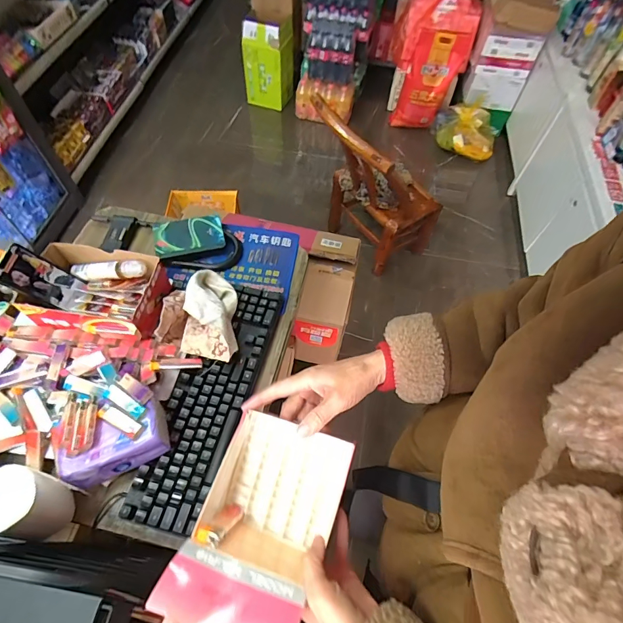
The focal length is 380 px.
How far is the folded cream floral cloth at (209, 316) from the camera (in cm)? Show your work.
Edges: (213, 271), (208, 359)
True size: about 15.7 cm
Size in the image = sqrt((213 - 208)^2 + (359 - 271)^2) = 88 px
Depth = focal length * true size / size in the image = 380 * 15.7 / 88 = 67.8 cm
